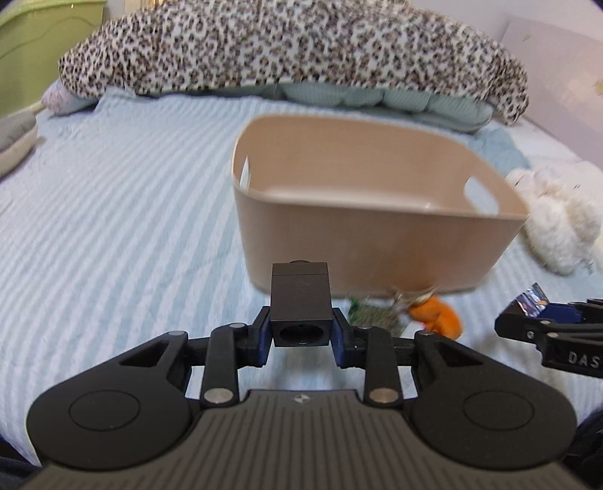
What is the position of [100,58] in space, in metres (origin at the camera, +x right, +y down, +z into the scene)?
(-0.611, -0.561, 0.536)

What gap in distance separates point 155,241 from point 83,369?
0.549 feet

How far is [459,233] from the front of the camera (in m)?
0.21

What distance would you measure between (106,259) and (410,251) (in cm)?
31.2

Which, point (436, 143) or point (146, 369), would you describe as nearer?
point (146, 369)

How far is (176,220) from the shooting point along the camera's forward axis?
0.32 meters

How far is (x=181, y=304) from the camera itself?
0.24m

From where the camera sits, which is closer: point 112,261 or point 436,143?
point 112,261

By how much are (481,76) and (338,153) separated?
2.092ft

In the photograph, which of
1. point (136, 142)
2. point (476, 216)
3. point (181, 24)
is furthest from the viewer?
point (181, 24)

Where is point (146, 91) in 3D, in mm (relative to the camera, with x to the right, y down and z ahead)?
(-456, -449, 639)

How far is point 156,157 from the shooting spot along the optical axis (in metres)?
0.42

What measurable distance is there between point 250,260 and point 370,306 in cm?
11.1

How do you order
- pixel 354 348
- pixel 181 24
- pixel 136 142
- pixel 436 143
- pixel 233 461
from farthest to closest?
pixel 181 24
pixel 136 142
pixel 436 143
pixel 354 348
pixel 233 461

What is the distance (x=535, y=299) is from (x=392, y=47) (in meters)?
0.70

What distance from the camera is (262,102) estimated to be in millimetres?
648

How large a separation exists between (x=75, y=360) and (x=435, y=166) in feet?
1.64

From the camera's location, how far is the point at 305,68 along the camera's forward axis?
63.4 centimetres

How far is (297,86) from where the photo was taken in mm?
686

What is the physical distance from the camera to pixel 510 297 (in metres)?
0.29

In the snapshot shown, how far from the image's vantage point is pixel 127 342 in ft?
0.67

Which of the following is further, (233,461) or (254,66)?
(254,66)

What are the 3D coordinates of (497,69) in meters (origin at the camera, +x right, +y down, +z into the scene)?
(0.595, -0.538, 0.575)
